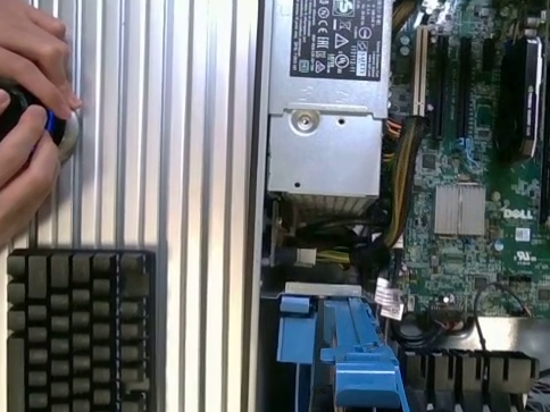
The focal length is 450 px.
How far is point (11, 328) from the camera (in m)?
0.387
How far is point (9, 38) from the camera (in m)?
0.360
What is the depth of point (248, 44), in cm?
41.7
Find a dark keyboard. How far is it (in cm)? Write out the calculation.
Position in the image: (82, 305)
Edge pixels: (9, 389), (152, 390)
Size in pixels = √((152 − 9)² + (390 − 389)²) = 143 px
True size ≈ 12.2 cm
Depth = focal length × true size ÷ size in pixels = 450 × 12.2 ÷ 143 = 38.4 cm
